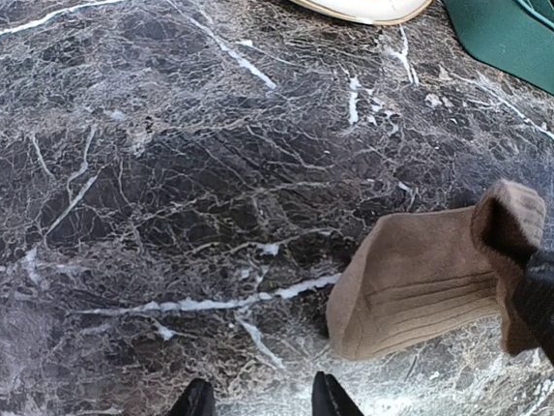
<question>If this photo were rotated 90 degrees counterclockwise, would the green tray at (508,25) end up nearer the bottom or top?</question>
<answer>Top</answer>
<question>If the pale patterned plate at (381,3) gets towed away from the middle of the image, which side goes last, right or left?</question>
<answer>Left</answer>
